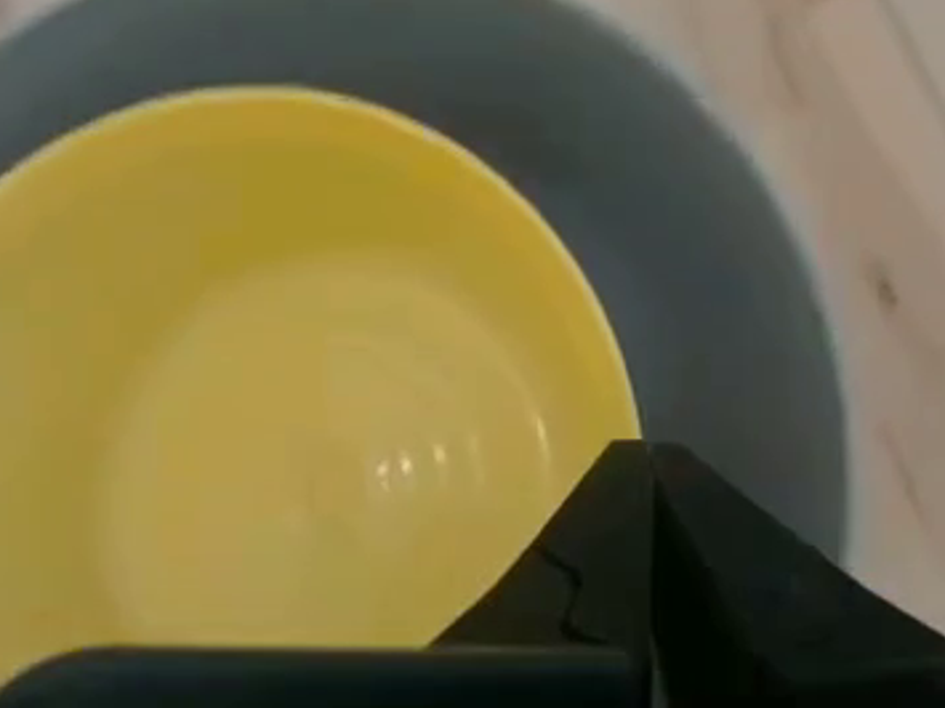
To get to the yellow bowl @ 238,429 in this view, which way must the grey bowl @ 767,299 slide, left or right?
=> left
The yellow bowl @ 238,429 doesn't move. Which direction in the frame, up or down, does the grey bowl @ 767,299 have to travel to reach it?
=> down
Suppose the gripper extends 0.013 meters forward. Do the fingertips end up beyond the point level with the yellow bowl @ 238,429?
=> Nope.
